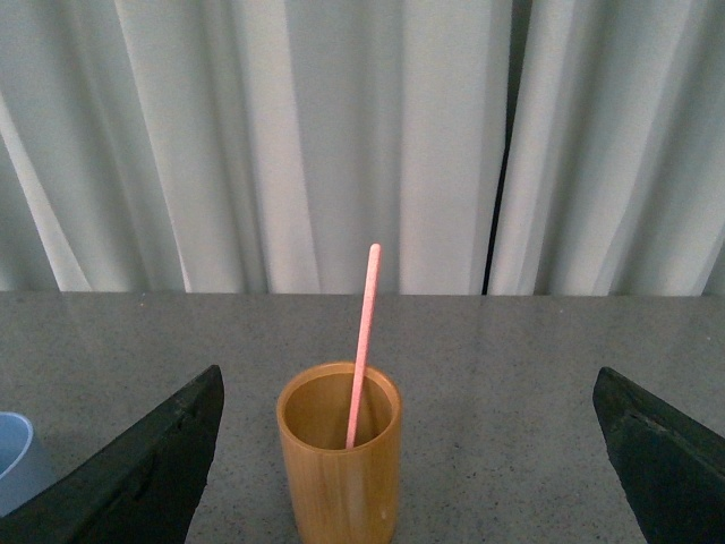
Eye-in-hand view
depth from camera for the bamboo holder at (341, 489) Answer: The depth is 0.279 meters.
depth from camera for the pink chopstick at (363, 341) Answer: The depth is 0.309 meters.
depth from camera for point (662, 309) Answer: The depth is 0.632 meters.
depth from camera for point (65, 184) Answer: The depth is 0.583 meters.
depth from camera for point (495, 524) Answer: The depth is 0.352 meters.
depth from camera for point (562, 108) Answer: The depth is 0.530 meters.
